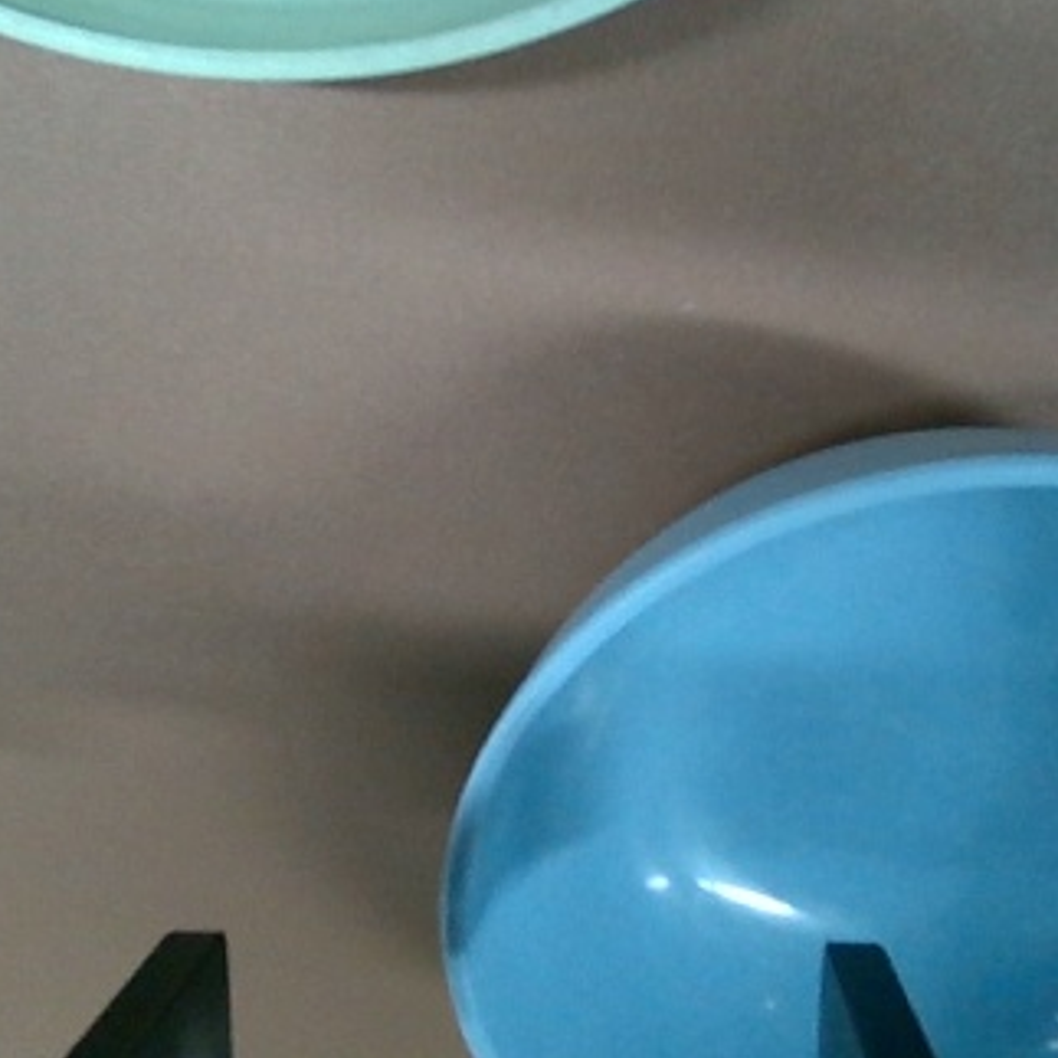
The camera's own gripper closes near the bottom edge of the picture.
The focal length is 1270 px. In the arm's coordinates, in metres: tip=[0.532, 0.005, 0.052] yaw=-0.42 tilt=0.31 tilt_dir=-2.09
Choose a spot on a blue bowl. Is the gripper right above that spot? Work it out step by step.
Blue bowl: pixel (1020, 797)
Spot straight below the gripper: (536, 923)
Gap right in the picture ~ 0.078 m
Gap up in the picture ~ 0.000 m
Picture right, in the arm's axes = (cos(yaw), sin(yaw)) = (cos(-0.42), sin(-0.42)) = (0.913, -0.408)
Picture up, in the arm's axes = (-sin(yaw), cos(yaw)) = (0.408, 0.913)
Move = gap right * picture right + gap up * picture up = 0.078 * (0.913, -0.408) + 0.000 * (0.408, 0.913) = (0.071, -0.032) m
New position = tip + move = (0.532, 0.005) + (0.071, -0.032) = (0.603, -0.027) m
Distance to move = sqrt(0.071**2 + (-0.032)**2) = 0.078 m
Lined up (within 0.02 m)? 0.078 >= 0.02, so no
